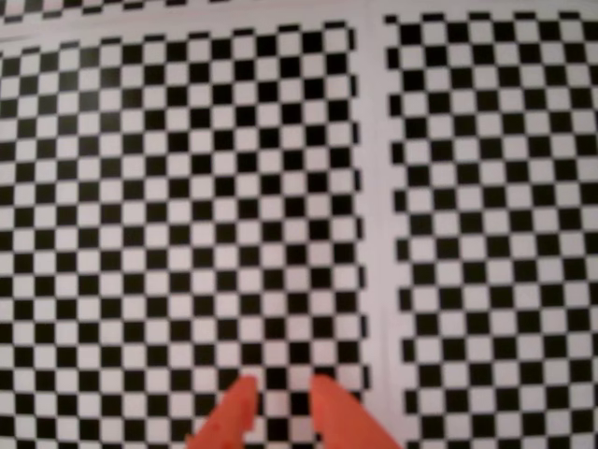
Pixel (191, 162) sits 94mm from the camera.
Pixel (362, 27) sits 94mm from the camera.
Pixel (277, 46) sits 94mm from the camera.
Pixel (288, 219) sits 93mm from the camera.
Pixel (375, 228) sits 92mm from the camera.
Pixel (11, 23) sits 96mm from the camera.
